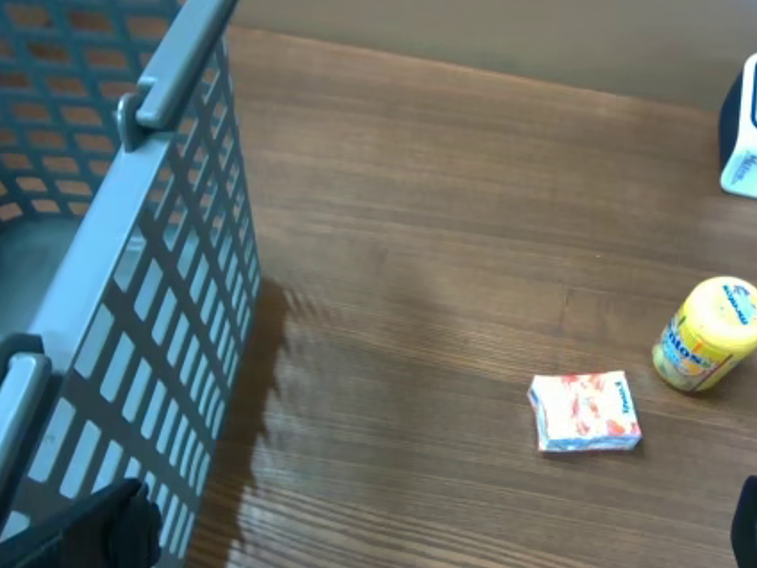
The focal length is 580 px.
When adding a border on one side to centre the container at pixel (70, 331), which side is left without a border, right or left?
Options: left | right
right
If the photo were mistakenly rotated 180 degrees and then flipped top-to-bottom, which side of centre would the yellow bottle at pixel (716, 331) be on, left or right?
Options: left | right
left
